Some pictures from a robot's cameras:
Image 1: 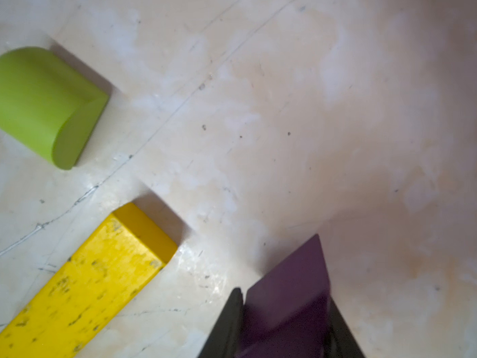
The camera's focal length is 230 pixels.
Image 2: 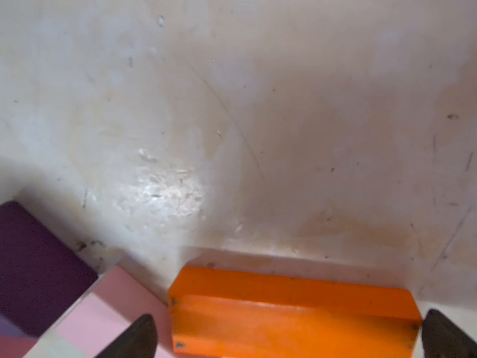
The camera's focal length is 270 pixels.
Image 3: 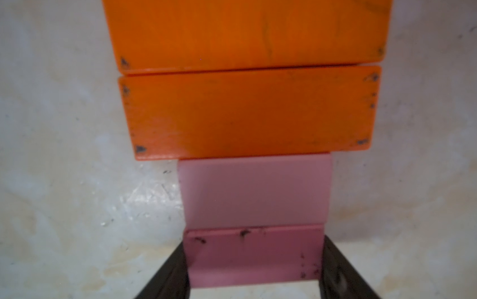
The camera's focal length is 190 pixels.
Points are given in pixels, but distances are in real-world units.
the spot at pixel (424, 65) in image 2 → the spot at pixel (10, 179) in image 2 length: 5.8 in
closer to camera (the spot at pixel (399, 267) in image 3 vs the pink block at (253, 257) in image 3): the pink block at (253, 257) in image 3
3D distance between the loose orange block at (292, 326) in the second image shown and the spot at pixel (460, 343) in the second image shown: 2.1 in
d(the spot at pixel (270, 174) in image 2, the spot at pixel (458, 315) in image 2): 3.7 in
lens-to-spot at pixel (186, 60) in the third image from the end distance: 3.9 in
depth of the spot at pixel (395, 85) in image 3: 3.1 in
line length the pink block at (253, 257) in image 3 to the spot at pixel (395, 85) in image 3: 3.7 in
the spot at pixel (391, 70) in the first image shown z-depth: 3.5 in
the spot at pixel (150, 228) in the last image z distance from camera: 4.0 in
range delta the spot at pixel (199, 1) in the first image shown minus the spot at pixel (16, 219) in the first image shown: -1.0 in
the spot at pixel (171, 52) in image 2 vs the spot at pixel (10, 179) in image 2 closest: the spot at pixel (171, 52) in image 2
